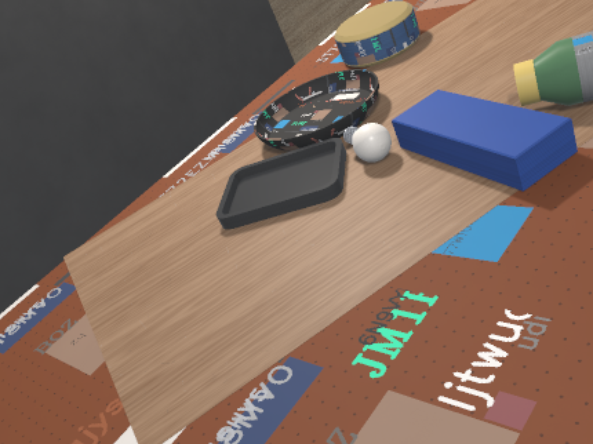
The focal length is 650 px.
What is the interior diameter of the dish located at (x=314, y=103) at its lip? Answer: ~11.8 cm
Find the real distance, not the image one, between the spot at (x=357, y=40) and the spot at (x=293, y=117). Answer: ~10.6 cm
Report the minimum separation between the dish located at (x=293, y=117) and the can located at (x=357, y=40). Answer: ~4.1 cm
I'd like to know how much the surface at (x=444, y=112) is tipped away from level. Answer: ~0°
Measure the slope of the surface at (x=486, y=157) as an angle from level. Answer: ~89°
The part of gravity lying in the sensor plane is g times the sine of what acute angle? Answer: ~60°
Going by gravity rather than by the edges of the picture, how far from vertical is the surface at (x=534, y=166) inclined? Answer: ~0°
